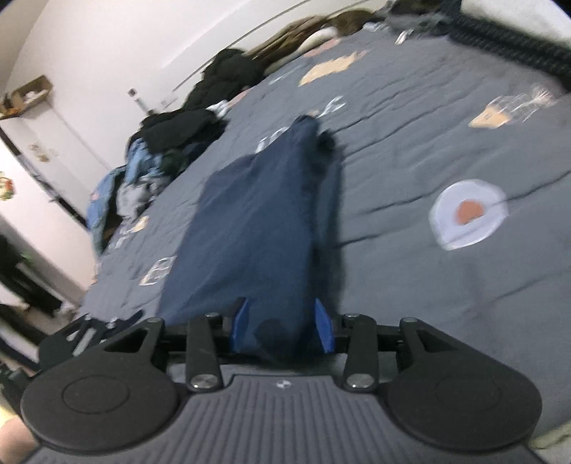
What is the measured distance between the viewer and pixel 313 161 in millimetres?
280

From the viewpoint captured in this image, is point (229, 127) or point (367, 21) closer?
point (229, 127)

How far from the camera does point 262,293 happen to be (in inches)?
6.52

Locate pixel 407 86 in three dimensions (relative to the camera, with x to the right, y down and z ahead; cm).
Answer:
(20.8, -25.6, 35.1)

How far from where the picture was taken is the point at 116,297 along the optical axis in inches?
18.50

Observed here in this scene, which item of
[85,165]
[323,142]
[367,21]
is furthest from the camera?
[85,165]

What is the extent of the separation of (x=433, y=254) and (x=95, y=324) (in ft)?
1.042

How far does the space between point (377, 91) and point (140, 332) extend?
1.604 ft

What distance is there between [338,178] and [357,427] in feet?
0.896

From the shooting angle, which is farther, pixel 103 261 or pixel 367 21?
pixel 367 21

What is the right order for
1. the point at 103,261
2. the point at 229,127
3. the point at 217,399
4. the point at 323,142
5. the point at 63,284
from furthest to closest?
the point at 63,284
the point at 229,127
the point at 103,261
the point at 323,142
the point at 217,399

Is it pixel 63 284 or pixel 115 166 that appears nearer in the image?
pixel 63 284

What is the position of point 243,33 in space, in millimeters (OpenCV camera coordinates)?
(-254, -1370, 1347)

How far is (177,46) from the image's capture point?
143.5 centimetres

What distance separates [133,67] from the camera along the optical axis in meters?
1.530

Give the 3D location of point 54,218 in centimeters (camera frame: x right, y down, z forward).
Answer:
(-169.5, -16.4, 143.2)

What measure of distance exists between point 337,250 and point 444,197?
106 millimetres

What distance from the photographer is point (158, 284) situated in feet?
1.242

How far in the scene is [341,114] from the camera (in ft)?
1.352

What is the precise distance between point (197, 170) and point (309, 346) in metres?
0.630

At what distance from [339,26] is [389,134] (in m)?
1.307

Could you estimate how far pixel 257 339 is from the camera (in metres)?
0.145

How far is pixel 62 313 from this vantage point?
1.587 metres
